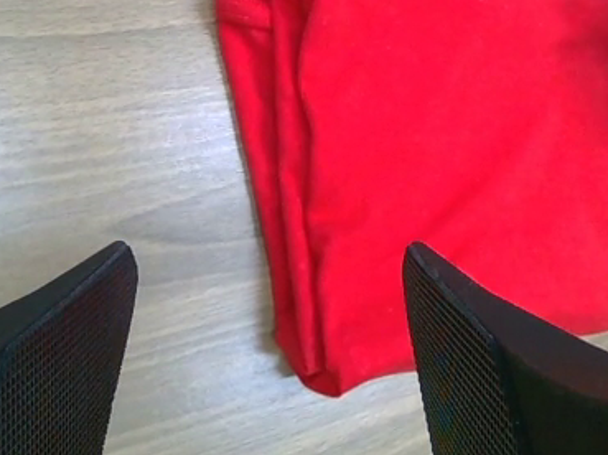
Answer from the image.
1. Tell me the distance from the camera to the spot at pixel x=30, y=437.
It's roughly 3.7 inches from the lens.
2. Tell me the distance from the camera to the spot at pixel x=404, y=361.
It's roughly 11.1 inches from the lens.
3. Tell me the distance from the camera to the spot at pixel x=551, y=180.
It's roughly 13.2 inches from the lens.
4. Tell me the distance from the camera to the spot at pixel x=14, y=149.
It's roughly 9.4 inches from the lens.
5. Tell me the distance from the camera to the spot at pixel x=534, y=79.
It's roughly 12.9 inches from the lens.
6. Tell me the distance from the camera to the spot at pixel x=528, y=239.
It's roughly 12.9 inches from the lens.
